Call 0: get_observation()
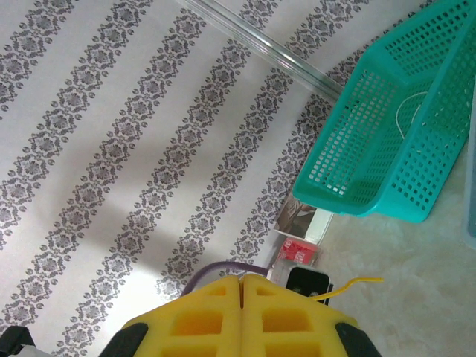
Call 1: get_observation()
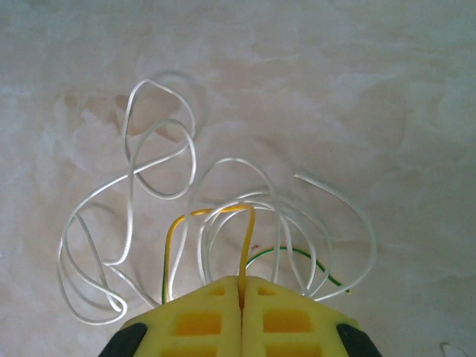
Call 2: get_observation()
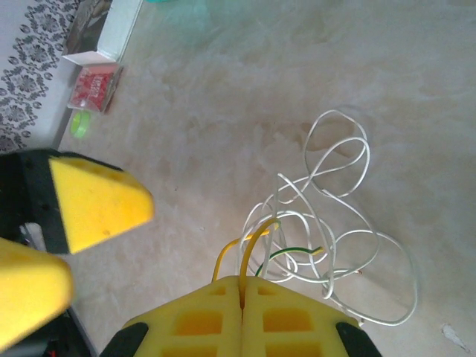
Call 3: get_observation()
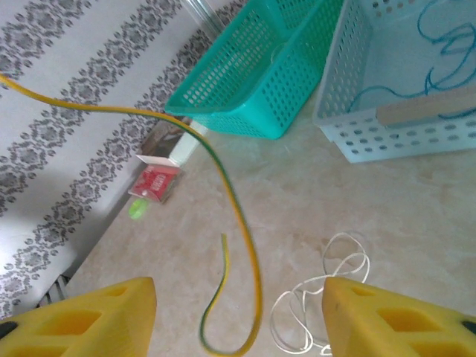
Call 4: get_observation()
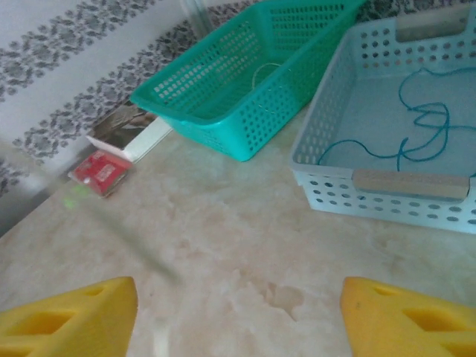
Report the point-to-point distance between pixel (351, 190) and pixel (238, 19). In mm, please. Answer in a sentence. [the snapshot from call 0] Pixel (351, 190) and pixel (238, 19) sit about 502 mm from each other.
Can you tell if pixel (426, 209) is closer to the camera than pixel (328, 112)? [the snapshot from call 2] Yes
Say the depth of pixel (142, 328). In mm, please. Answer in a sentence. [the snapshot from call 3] Seen from the camera, pixel (142, 328) lies at a depth of 82 mm.
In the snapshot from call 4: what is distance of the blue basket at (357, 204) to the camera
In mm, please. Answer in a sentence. The distance from the camera to the blue basket at (357, 204) is 291 mm.
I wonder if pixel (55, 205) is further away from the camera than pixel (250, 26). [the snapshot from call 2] No
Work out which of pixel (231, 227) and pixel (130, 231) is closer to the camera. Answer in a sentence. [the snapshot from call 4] Of pixel (231, 227) and pixel (130, 231), the camera is closer to pixel (231, 227).
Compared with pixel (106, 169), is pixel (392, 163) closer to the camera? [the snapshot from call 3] Yes
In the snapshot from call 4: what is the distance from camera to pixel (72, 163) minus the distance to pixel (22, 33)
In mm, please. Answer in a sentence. With pixel (22, 33) set to zero depth, pixel (72, 163) sits at 126 mm.
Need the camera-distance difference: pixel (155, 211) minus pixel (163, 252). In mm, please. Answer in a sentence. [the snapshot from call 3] Compared with pixel (163, 252), pixel (155, 211) is farther from the lens by 91 mm.
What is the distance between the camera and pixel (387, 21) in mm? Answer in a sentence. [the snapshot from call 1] The range from the camera to pixel (387, 21) is 112 mm.
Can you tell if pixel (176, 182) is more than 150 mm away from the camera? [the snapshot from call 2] Yes
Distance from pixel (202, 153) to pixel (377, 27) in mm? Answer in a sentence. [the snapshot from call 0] The real-world distance between pixel (377, 27) and pixel (202, 153) is approximately 461 mm.
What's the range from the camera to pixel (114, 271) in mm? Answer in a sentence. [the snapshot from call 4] The scene depth at pixel (114, 271) is 382 mm.
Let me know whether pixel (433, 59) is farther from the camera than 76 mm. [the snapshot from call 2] Yes
